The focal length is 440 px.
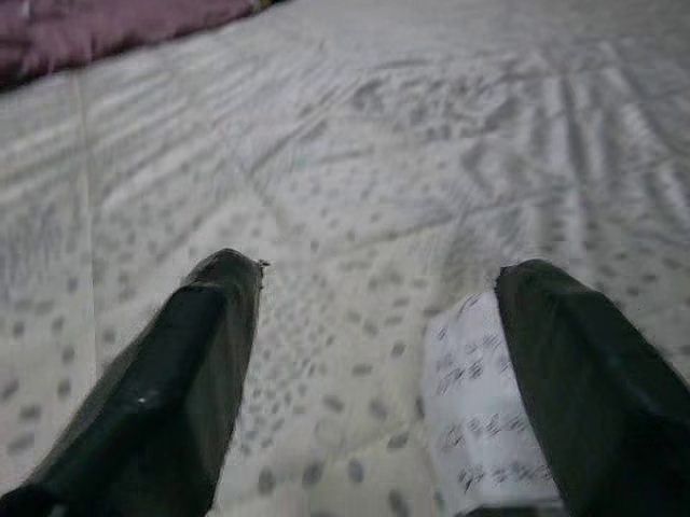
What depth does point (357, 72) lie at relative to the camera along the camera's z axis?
0.495m

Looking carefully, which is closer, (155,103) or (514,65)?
(155,103)

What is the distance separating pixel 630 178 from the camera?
0.305 meters

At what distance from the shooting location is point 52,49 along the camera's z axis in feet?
1.636

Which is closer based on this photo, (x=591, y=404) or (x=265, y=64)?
(x=591, y=404)

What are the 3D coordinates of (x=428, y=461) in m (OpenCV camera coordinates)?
(0.029, 0.071, 0.150)

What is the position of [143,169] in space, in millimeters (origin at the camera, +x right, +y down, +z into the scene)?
(-145, -62, 318)

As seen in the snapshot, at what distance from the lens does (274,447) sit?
6.03 inches

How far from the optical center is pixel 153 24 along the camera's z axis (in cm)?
63.3

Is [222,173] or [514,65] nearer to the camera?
[222,173]

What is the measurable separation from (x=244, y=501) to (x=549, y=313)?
114 mm

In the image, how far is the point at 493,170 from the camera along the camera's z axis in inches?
12.31

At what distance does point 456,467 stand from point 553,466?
0.064 meters

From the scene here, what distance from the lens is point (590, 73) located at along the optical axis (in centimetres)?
49.4

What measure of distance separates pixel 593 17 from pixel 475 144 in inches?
23.91

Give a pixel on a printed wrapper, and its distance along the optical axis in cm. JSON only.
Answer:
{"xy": [484, 419], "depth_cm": 13.6}

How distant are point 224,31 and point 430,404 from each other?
0.676 m

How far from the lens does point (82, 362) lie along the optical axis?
0.182m
